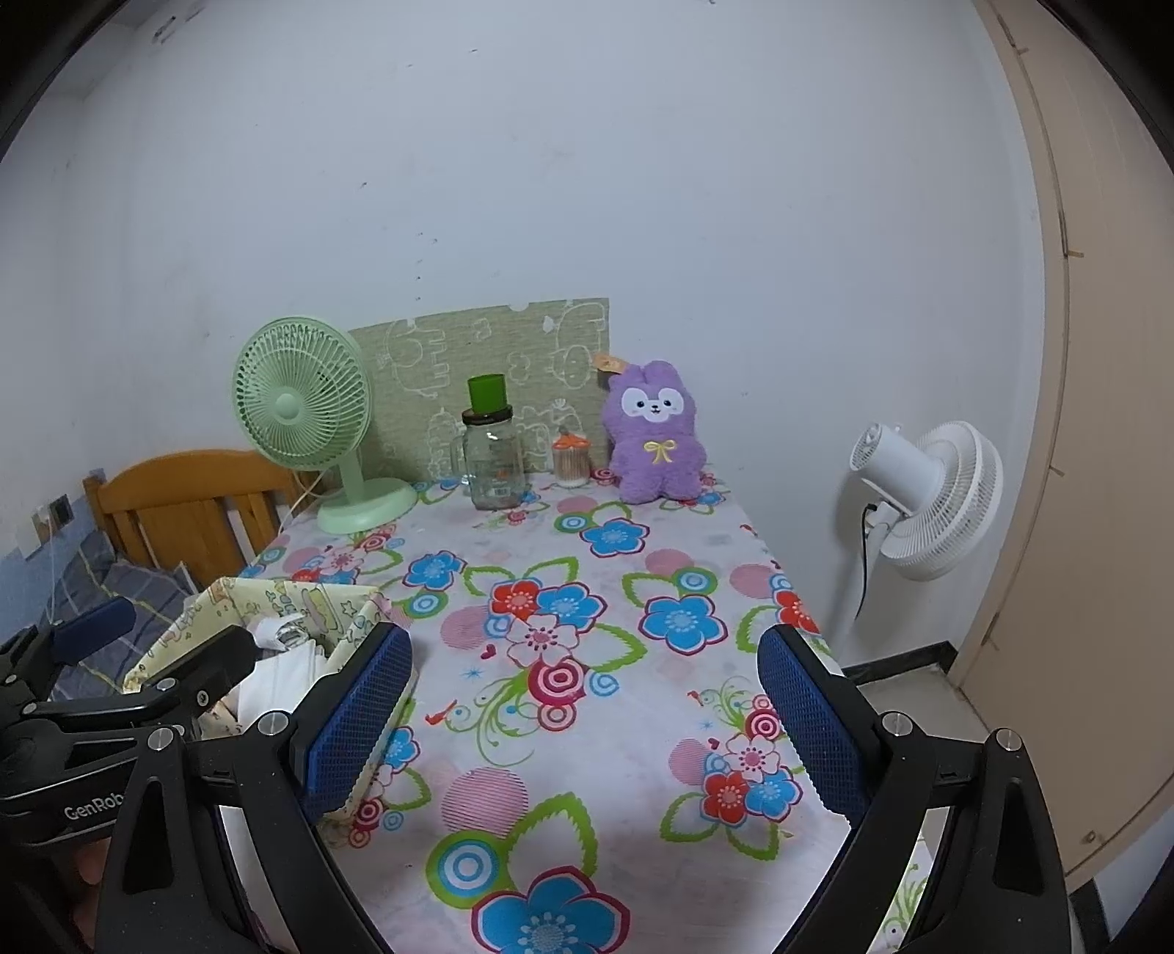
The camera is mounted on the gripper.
- narrower than 20cm, the purple plush rabbit?
= yes
- What distance separates the green fan @ (299, 379) from the green lid @ (486, 389)? (Unit: cm) A rough figure will do.
= 25
- Depth of the green fan @ (299, 379) from the viewer? (Unit: cm) A rough figure will do.
= 47
